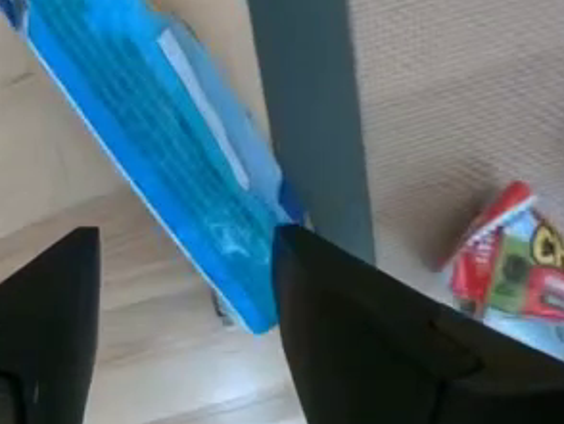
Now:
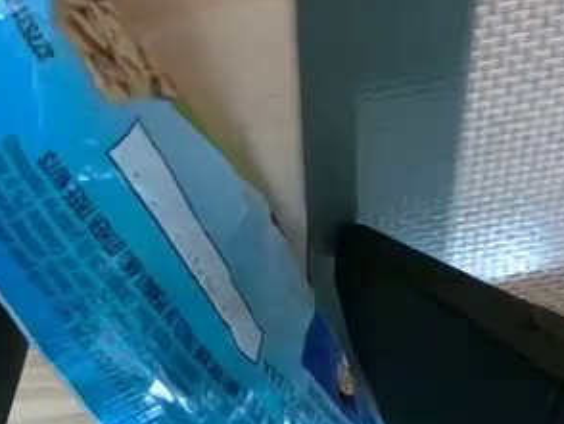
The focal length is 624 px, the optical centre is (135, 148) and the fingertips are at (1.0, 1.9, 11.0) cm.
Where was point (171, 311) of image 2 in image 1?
[198, 143]
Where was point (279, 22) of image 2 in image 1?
out of view
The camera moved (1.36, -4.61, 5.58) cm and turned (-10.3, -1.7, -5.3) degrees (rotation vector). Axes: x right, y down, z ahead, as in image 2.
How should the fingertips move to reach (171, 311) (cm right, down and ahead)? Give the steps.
Match in image 1: (198, 143)
Lens distortion: small
Without the rotation = (198, 143) rotated by (10.3, 1.7, 5.3) degrees = (223, 36)
Disparity in y = 36 - 311 = -275 px
Pixels from centre = 36 - 148 = -112 px
Depth = (focal length * move down - pixels from centre * move ahead) / disparity = (624 * (-4.61) - (-112) * 5.58) / (-275) = (-2876.64 - (-624.96)) / (-275) = -2251.68 / (-275) = 8.2 cm
Right of the camera = (x - centre x) * depth / focal length = (171 - 135) * 8.2 / 624 = 0.5 cm
Down from the camera = (y - centre y) * depth / focal length = (311 - 148) * 8.2 / 624 = 2.1 cm
Offset = (right, down, depth) - fingertips = (0.5, 2.1, 8.2) - (1.0, 1.9, 11.0) = (-0.5, 0.2, -2.8) cm
If I closed now, would that point be between the fingertips? maybe
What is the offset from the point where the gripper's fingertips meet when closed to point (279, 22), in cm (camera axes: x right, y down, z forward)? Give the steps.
Match in image 1: out of view, so can't triangulate
Estimated depth ≈ 9.0 cm
Right of the camera = (x - centre x) * depth / focal length = (279 - 135) * 9.0 / 624 = 2.1 cm
Down from the camera = (y - centre y) * depth / focal length = (22 - 148) * 9.0 / 624 = -1.8 cm
Offset = (right, down, depth) - fingertips = (2.1, -1.8, 9.0) - (1.0, 1.9, 11.0) = (1.1, -3.7, -2.0) cm
If I closed now, would that point be between the fingertips? no
